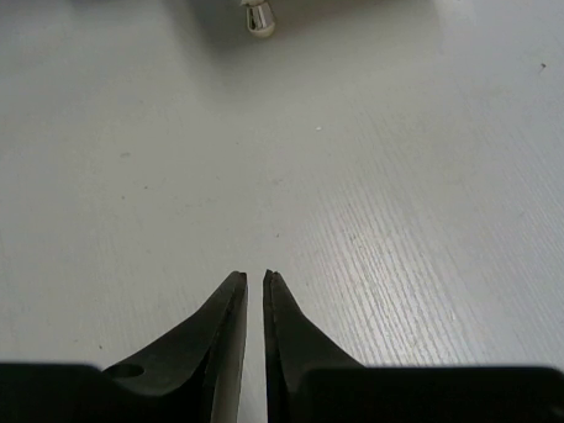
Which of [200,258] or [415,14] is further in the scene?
[415,14]

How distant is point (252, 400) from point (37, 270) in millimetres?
185

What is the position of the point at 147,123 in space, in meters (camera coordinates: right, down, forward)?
(-0.108, -0.070, 0.389)

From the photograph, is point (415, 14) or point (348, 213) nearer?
point (348, 213)

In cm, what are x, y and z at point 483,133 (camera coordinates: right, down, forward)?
(14.9, -5.7, 36.2)

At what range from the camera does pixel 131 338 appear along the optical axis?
32.8 cm

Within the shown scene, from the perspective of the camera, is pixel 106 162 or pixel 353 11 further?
pixel 353 11

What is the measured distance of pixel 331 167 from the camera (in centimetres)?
36.2

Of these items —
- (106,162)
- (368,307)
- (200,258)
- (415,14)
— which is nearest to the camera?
(368,307)

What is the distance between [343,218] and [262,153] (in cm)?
8.1

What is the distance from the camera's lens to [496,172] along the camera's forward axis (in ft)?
1.148

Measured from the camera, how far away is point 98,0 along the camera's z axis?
1.446 feet

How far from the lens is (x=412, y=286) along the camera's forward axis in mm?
325

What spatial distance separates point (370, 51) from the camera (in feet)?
1.299

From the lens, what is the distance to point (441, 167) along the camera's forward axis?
0.355m

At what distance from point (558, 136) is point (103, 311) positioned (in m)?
0.352

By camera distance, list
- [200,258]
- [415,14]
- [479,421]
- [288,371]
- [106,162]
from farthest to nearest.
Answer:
1. [415,14]
2. [106,162]
3. [200,258]
4. [288,371]
5. [479,421]

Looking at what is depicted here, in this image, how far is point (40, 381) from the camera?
3.3 cm

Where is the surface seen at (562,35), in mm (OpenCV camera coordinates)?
(221, -139, 387)

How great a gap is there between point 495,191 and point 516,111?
0.069m

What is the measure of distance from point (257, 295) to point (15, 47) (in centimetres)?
31.7

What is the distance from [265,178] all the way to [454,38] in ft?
0.629

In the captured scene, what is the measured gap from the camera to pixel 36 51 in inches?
16.78
